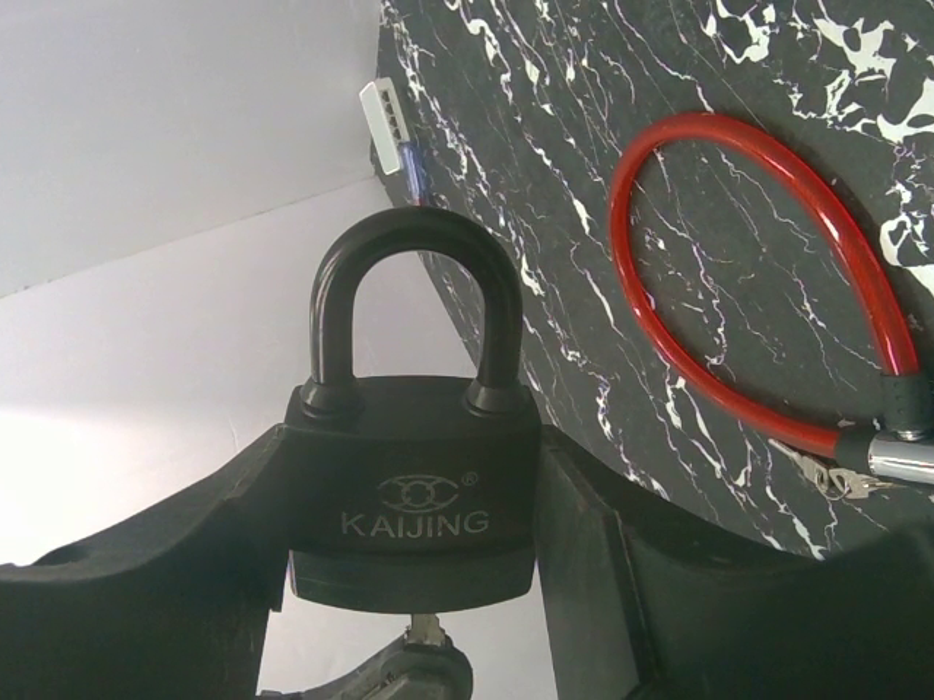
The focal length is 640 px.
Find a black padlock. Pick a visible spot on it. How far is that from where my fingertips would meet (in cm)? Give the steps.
Where the fingertips would meet: at (417, 437), depth ~ 14.9 cm
Black padlock: at (413, 448), depth ~ 12.9 cm
Forward = object depth - fingertip depth = 12.9 - 14.9 = -2.0 cm
Right of the fingertips ~ -0.1 cm
Down from the fingertips ~ 0.0 cm
Distance = sqrt(forward**2 + right**2 + down**2) = sqrt((-2.0)**2 + (-0.1)**2 + 0.0**2) = 2.0 cm
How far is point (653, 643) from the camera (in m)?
0.07
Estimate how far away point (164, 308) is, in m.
0.87
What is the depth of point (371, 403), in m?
0.14
